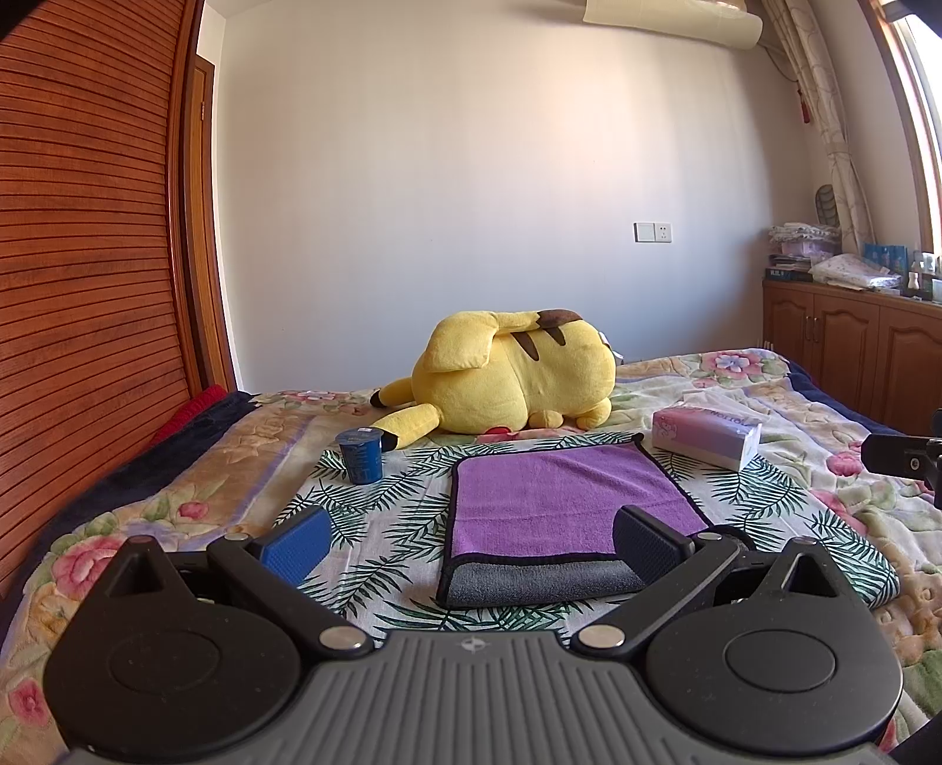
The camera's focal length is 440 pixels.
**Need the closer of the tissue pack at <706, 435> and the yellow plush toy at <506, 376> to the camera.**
the tissue pack

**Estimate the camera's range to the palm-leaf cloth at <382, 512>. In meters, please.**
0.52 m

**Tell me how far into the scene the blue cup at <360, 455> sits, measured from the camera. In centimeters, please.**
58 cm

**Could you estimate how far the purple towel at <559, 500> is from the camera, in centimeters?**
50 cm

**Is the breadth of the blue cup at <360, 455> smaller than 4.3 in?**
yes

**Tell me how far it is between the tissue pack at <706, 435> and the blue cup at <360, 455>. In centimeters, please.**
48 cm

